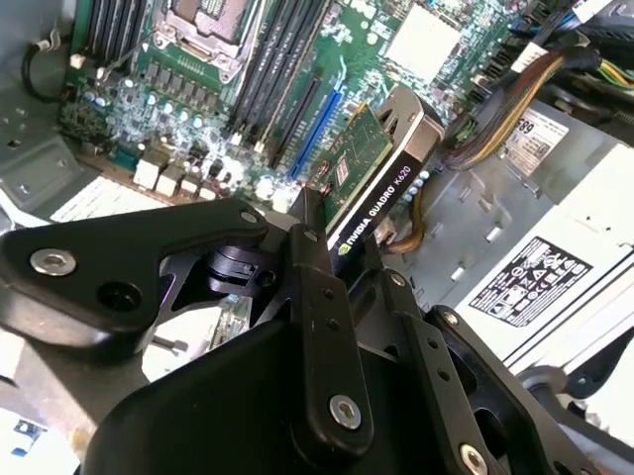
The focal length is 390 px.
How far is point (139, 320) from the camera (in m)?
0.066
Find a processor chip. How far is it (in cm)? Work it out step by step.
Position in the image: (423, 44)
Endpoints: (399, 29), (446, 59)
Span in the image = √((446 − 399)² + (59 − 29)²) = 56 px
Actual span ≈ 4.5 cm
Depth = focal length × actual span / span in the image = 390 × 4.5 / 56 = 31.3 cm
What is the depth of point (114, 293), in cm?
7.0
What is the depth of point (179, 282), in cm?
9.7
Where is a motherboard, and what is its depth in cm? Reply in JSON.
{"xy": [208, 99], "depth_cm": 33.2}
